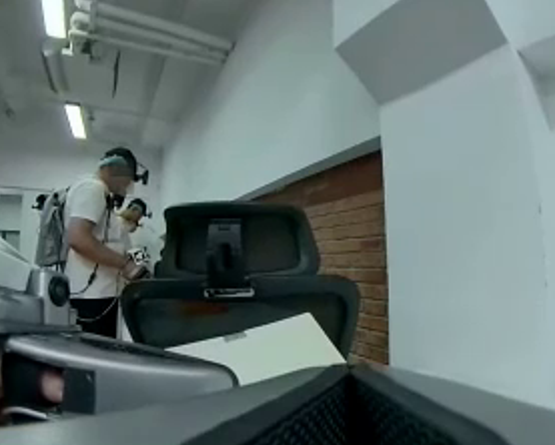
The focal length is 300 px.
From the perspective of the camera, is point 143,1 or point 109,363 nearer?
point 109,363

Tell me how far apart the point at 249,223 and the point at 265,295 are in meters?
0.14

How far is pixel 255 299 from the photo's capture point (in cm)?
58.5

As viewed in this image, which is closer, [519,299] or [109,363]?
[109,363]

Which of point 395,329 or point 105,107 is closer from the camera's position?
point 395,329

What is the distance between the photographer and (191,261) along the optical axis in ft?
2.08

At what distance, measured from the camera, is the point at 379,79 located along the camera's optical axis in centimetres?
72.8

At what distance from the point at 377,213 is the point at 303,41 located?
3.087 ft

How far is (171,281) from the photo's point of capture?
1.976 ft

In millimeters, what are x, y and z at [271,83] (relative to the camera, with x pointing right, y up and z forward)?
(-56, 767, 1606)

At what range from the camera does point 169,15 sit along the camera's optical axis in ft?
7.70

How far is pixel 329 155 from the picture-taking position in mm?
1103

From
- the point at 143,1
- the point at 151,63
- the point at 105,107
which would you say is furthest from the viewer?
the point at 105,107

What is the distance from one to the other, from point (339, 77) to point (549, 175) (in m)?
0.84

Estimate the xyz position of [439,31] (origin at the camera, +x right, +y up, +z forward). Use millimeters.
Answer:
(340, 431, 532)

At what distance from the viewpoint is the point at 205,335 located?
24.72 inches

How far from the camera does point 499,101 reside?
0.48 m

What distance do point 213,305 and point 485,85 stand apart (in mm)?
729

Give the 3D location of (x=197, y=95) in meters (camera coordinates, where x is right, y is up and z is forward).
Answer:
(-0.927, 1.388, 3.270)

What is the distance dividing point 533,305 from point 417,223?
1.065ft

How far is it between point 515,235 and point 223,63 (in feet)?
8.78

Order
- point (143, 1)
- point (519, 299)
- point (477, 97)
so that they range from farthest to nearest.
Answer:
1. point (143, 1)
2. point (477, 97)
3. point (519, 299)

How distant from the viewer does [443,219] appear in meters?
0.60
